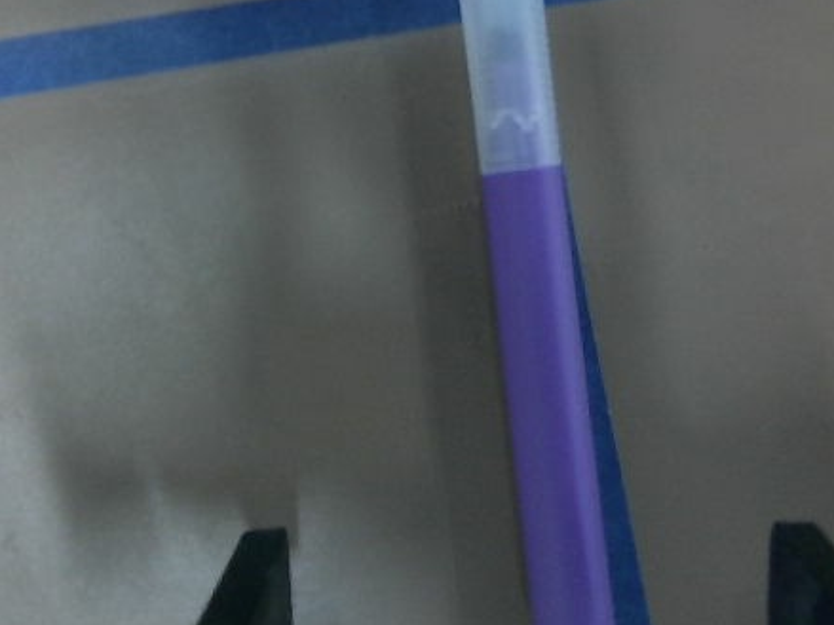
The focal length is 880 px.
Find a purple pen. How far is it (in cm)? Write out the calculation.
Pixel: (500, 6)
Edge pixels: (500, 335), (578, 326)
Size in the image = √((578 − 500)² + (335 − 326)²) = 79 px
Physical size ≈ 1.5 cm
Distance = focal length × physical size / size in the image = 880 × 1.5 / 79 = 16.7 cm
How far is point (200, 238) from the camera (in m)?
0.164
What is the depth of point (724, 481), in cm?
18.4
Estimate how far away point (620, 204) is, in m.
0.179
